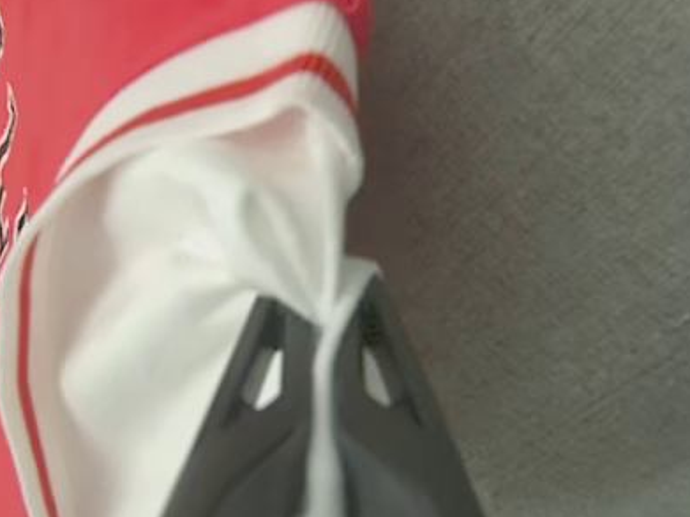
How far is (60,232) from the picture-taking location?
12.8cm

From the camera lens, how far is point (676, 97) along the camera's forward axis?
0.11 meters

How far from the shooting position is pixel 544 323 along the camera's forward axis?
144 millimetres

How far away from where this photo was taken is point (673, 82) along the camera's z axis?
11.1 cm

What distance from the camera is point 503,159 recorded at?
0.443ft

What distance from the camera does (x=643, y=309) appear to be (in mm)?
130

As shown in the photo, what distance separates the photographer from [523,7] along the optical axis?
122 millimetres

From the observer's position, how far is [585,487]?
0.530 feet

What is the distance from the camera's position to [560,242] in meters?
0.13
